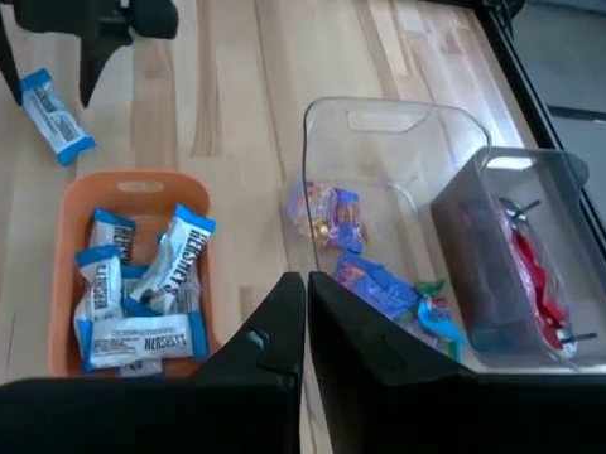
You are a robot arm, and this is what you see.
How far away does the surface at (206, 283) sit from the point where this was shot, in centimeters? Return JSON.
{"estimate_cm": 30.3}

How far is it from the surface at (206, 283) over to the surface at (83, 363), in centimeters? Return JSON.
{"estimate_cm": 9.6}

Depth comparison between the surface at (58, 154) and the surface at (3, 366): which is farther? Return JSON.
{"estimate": "surface at (58, 154)"}

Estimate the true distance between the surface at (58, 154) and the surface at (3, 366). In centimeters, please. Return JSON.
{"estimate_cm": 16.9}

